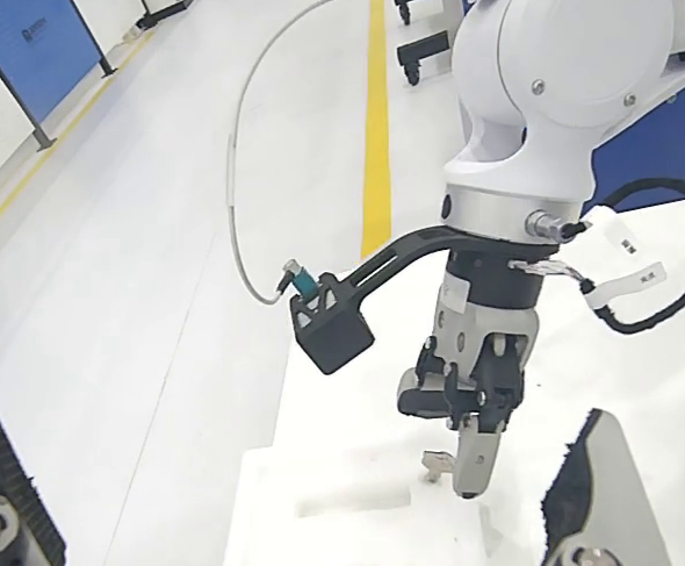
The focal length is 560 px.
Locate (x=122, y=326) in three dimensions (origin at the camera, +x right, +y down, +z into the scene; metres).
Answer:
(-0.800, 0.149, 1.969)

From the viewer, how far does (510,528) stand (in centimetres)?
41.5

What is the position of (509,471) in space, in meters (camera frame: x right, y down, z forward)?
(0.139, 0.155, 0.453)

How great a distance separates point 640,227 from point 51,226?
2975 mm

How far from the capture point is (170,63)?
4.634 m

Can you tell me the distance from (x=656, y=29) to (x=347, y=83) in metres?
2.884

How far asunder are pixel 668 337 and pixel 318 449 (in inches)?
13.15

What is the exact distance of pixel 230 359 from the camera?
1.642 metres

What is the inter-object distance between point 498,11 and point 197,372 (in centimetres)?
150.0

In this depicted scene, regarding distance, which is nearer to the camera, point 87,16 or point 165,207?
point 165,207

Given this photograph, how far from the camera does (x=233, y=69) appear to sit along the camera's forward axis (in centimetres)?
383.6

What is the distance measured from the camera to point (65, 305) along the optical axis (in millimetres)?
2227

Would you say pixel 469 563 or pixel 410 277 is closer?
pixel 469 563

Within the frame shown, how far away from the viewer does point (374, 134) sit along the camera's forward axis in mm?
2474

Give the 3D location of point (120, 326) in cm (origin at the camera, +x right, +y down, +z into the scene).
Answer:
(-81.1, 14.9, 197.4)

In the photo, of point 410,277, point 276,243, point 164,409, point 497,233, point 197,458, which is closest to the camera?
point 497,233

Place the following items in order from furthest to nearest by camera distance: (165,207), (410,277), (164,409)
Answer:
(165,207) > (164,409) > (410,277)

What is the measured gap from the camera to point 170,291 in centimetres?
204.2

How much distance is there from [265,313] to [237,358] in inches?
7.68

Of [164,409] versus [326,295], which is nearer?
[326,295]

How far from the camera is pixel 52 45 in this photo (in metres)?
4.418

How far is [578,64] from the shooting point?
269 millimetres

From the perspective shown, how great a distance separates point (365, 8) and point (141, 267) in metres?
2.478
